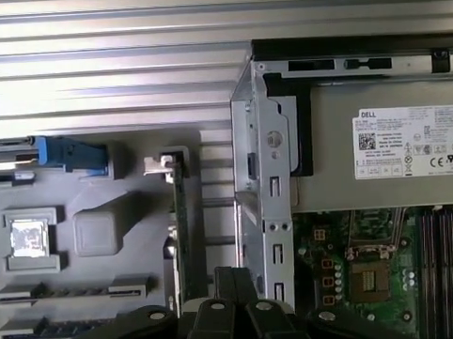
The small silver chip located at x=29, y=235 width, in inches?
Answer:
Approx. 1.4in.
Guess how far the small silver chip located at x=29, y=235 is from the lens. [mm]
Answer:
Approx. 360mm.
